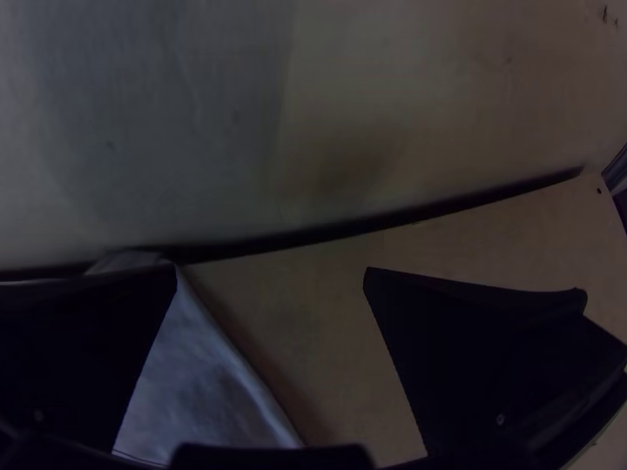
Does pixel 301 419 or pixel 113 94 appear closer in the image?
pixel 113 94

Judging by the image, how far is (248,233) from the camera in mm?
171

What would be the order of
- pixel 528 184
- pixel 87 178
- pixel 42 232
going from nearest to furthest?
pixel 87 178 < pixel 42 232 < pixel 528 184

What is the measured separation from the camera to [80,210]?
12.2 centimetres

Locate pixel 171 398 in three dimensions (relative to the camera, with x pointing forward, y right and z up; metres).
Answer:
(0.135, -0.074, -0.094)

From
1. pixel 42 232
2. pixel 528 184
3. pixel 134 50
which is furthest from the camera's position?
pixel 528 184

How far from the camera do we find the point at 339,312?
155 mm

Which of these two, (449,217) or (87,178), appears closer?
(87,178)

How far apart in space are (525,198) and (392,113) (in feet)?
0.47

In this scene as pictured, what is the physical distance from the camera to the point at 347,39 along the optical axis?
73 millimetres

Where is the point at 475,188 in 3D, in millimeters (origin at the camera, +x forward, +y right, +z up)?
(174, 107, 27)

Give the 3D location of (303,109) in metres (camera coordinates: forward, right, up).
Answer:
(0.097, -0.003, 0.043)

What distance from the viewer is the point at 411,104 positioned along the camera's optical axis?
0.10m

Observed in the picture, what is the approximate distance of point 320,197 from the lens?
151 mm

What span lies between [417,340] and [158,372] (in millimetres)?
138

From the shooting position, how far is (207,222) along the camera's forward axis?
15.5 cm

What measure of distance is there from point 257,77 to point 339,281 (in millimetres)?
113

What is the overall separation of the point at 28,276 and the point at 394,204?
287mm

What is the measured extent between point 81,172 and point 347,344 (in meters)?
0.15

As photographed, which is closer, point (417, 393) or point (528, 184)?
point (417, 393)

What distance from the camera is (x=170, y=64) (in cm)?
6.8

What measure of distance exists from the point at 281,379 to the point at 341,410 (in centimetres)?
3.5

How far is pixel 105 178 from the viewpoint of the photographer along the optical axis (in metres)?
0.11
